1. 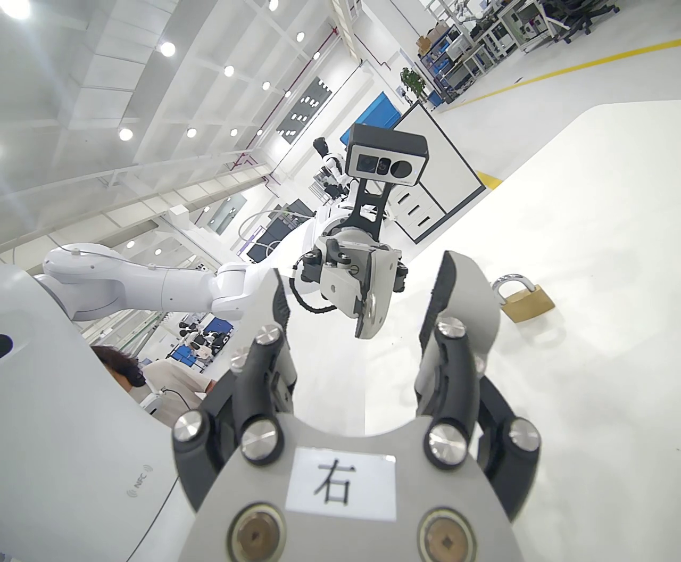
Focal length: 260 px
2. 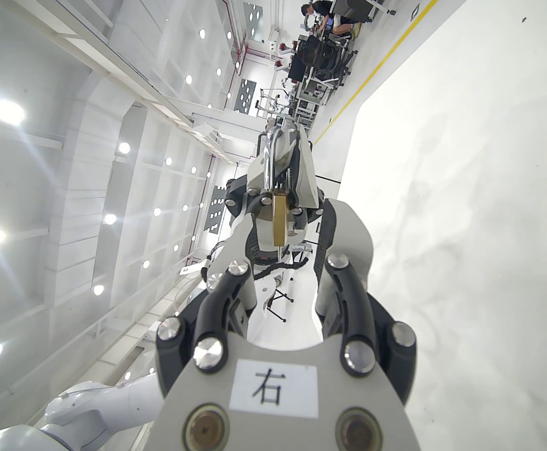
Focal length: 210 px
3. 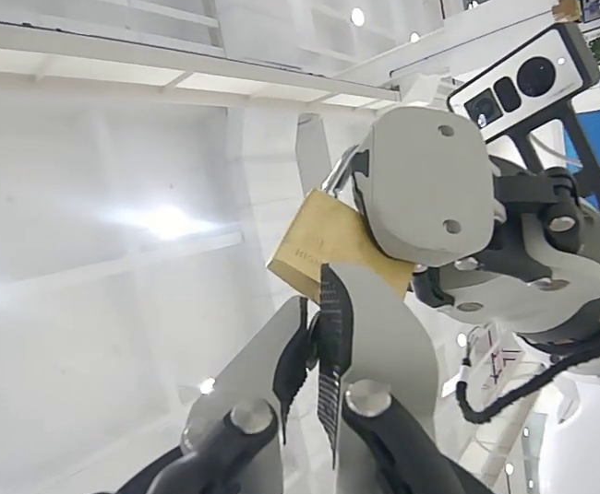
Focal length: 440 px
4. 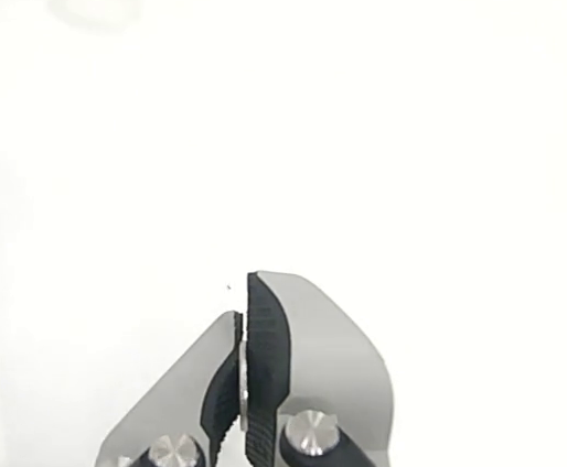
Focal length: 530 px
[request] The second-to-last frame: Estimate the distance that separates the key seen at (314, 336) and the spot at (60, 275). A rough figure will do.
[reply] About 2.8 m apart.
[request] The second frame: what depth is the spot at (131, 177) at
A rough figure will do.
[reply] It's roughly 3.6 m from the lens.
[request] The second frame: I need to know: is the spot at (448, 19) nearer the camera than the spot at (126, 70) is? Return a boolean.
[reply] True
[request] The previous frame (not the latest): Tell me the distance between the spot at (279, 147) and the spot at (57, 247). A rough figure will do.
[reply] Around 2.1 m, point to point.
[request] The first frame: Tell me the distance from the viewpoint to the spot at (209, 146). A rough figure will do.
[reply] It's 4.9 m away.
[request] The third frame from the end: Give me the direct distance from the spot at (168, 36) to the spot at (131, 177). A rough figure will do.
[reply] Best guess: 2.5 m.
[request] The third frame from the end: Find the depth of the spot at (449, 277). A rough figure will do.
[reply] Maybe 0.2 m.
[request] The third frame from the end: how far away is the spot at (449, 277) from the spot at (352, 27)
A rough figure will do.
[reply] Roughly 5.0 m.
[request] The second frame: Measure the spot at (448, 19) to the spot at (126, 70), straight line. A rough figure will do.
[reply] Straight line: 3.5 m.
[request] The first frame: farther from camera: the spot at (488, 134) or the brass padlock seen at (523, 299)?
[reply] I'd go with the spot at (488, 134).
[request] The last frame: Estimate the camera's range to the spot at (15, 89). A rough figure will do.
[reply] Maybe 0.2 m.
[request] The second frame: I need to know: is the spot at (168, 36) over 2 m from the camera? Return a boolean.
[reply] True
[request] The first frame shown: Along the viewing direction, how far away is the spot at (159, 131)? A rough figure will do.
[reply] It's 3.6 m away.
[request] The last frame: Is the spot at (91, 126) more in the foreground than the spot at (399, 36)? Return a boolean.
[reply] True
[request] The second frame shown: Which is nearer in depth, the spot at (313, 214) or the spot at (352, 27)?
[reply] The spot at (313, 214) is closer.
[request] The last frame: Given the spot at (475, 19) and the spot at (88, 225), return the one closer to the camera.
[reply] The spot at (88, 225) sits closer.
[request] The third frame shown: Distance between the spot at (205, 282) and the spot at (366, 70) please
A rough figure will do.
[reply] Roughly 2.9 m in a straight line.
